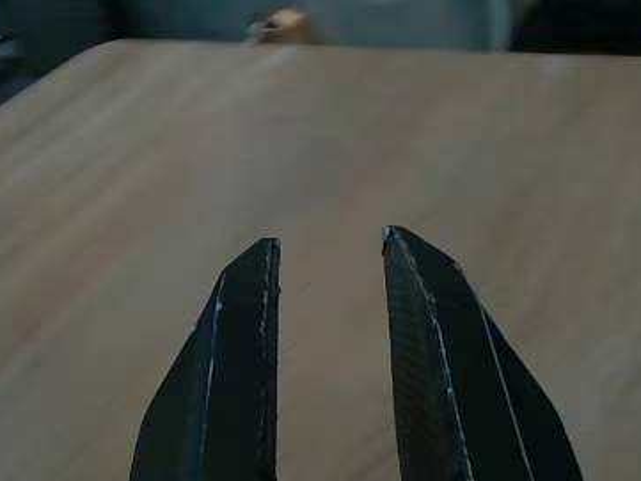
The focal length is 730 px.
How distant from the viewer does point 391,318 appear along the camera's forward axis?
10.4cm

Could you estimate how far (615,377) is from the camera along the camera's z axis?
278 millimetres

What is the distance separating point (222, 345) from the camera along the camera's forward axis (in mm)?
80

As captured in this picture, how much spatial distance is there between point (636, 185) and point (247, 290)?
1.015ft

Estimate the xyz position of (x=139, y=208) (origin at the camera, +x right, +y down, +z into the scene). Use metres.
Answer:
(-0.111, -0.020, 0.449)

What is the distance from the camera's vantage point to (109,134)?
543mm

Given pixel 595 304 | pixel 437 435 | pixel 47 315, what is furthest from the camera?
pixel 47 315

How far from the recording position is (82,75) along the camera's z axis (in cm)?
65.7

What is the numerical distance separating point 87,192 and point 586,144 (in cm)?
30.9

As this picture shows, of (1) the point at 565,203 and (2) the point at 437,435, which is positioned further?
(1) the point at 565,203

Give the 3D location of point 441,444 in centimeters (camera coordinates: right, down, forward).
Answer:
(1.2, 2.0, 7.5)

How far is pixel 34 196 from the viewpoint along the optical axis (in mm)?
496

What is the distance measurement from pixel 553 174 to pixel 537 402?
1.040 ft

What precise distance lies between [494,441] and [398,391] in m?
0.03

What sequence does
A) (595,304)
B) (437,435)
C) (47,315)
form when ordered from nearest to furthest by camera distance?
1. (437,435)
2. (595,304)
3. (47,315)

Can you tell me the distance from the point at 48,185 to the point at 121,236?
10.9 centimetres

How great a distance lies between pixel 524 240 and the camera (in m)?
0.34

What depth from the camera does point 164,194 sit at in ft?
1.49

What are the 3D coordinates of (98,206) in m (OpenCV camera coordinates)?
(-0.142, -0.022, 0.463)

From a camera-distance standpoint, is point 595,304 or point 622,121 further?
point 622,121

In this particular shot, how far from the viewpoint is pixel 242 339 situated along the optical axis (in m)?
0.08

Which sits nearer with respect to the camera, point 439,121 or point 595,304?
point 595,304

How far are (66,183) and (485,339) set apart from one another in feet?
1.52
